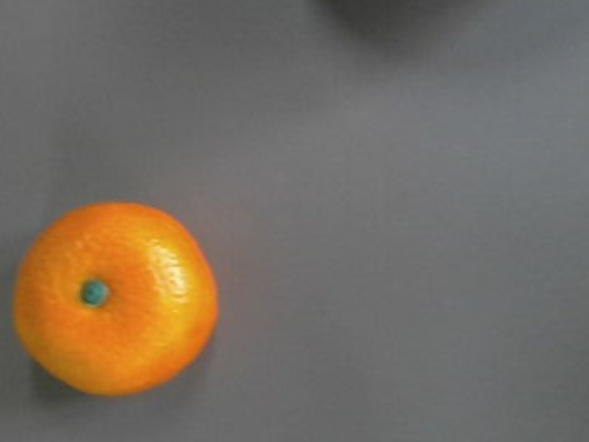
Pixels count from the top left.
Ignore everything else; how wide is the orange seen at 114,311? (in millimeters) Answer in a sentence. The span of the orange seen at 114,311 from edge to edge is 68 millimeters.
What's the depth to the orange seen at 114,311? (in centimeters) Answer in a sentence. The estimated depth of the orange seen at 114,311 from the camera is 26.2 centimeters.
